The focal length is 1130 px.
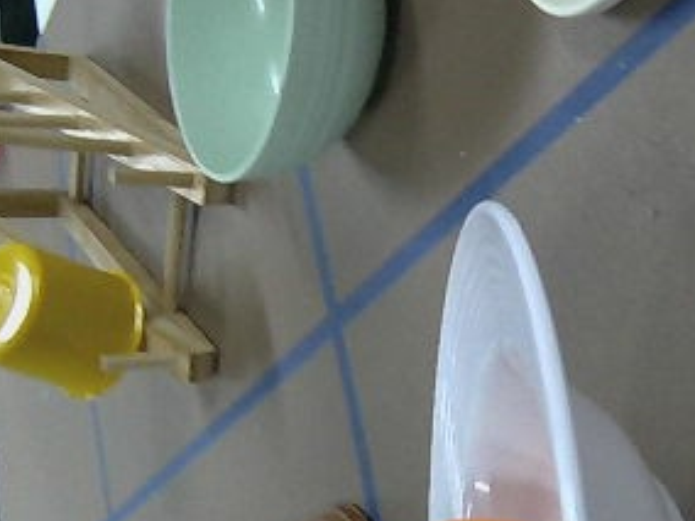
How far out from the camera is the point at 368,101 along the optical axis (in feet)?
1.619

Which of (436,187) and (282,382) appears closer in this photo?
(436,187)

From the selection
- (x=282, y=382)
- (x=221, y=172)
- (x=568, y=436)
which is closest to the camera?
(x=568, y=436)

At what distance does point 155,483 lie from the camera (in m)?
0.775

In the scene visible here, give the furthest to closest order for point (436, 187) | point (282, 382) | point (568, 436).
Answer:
point (282, 382), point (436, 187), point (568, 436)

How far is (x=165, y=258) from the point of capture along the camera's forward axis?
729mm

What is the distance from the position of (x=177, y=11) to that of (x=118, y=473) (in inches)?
17.01

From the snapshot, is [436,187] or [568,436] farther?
[436,187]

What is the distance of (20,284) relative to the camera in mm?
643

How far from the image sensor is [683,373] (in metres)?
0.319

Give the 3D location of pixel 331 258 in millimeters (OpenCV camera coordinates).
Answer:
(-7, -1, 535)

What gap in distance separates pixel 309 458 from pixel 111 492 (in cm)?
35.7

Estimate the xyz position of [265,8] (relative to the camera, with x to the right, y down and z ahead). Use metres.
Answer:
(-0.035, -0.112, 0.516)

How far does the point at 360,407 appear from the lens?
0.509m

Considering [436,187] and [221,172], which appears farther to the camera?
[221,172]

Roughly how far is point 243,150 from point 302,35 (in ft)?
0.326

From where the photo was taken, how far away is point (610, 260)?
0.351m

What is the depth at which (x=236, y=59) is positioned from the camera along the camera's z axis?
522 millimetres

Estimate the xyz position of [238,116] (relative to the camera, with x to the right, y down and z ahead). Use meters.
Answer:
(-0.047, -0.064, 0.516)

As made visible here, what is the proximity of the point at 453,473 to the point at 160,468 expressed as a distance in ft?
1.649

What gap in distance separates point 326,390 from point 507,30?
0.209 meters

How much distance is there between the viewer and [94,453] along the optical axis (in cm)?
92.5

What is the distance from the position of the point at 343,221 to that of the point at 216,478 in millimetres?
223
